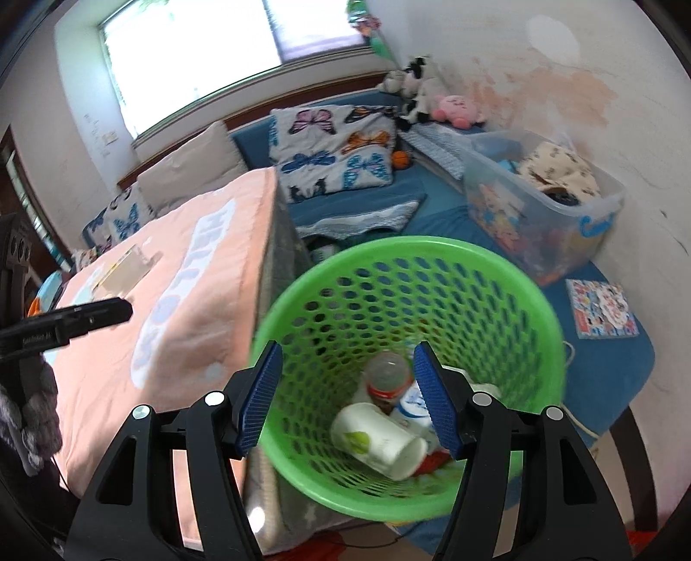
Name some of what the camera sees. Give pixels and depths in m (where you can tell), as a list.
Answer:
- clear storage bin [544, 203]
- picture book [600, 307]
- plastic bottle [389, 376]: 0.313 m
- white paper cup [380, 436]: 0.225 m
- green perforated basket [510, 276]: 0.220 m

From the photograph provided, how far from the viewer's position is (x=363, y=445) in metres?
0.225

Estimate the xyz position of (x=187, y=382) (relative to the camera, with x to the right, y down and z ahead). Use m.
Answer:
(-0.161, 0.105, 0.217)

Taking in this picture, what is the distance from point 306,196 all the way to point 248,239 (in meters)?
0.791

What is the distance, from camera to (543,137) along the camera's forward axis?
1.871 feet

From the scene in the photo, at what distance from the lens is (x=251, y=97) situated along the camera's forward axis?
151.0 cm

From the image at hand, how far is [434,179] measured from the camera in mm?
987

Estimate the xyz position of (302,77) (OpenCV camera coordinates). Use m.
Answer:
(-0.323, -1.446, 1.496)

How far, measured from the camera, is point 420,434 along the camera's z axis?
0.250 m

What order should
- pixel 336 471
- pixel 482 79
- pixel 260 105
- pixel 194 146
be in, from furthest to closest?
1. pixel 260 105
2. pixel 194 146
3. pixel 482 79
4. pixel 336 471

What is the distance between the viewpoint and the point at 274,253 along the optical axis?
1.177 ft

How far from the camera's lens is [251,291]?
0.945ft

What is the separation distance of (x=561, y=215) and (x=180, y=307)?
0.643 m

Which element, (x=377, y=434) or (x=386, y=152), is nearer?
(x=377, y=434)

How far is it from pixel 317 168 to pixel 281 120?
1.026ft

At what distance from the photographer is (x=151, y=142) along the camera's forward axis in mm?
1489

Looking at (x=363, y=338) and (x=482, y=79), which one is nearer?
(x=363, y=338)

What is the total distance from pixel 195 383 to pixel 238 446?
204 mm
